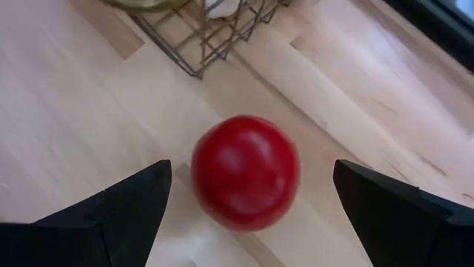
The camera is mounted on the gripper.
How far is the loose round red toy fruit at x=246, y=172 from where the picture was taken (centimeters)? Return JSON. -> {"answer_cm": 12.8}
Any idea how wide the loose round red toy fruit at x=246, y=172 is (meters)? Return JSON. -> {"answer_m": 0.065}
